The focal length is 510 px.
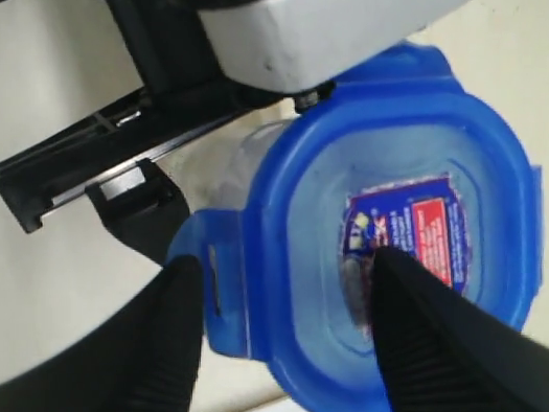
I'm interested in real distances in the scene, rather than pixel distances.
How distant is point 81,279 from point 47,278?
0.65 inches

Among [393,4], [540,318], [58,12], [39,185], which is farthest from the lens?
[540,318]

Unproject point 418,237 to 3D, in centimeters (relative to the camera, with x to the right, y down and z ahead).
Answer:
(3.7, 0.8, 13.3)

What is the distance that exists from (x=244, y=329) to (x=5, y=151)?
0.631 ft

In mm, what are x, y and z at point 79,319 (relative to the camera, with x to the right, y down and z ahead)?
(-104, 60, 281)

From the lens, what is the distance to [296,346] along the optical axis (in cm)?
11.9

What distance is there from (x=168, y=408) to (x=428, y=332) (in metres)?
0.044

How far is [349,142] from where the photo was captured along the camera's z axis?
120 mm

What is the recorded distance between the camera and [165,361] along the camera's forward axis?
85 mm

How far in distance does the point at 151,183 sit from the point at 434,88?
90mm

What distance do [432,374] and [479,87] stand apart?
1.118ft

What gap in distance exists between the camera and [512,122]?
0.396 m

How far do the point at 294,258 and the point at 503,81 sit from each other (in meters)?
0.333

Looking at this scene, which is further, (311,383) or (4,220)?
(4,220)

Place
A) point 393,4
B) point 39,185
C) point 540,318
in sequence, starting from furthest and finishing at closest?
point 540,318
point 39,185
point 393,4

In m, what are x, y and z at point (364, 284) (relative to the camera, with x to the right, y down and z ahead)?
(0.021, 0.019, 0.125)

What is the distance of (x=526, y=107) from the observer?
39.9cm

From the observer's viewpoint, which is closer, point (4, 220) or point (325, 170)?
point (325, 170)

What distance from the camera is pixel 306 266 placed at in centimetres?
11.8

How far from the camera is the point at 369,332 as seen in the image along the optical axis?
0.128 metres

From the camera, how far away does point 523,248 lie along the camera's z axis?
14.5 cm

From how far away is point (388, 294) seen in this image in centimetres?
10.2

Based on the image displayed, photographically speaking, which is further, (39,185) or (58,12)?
(58,12)
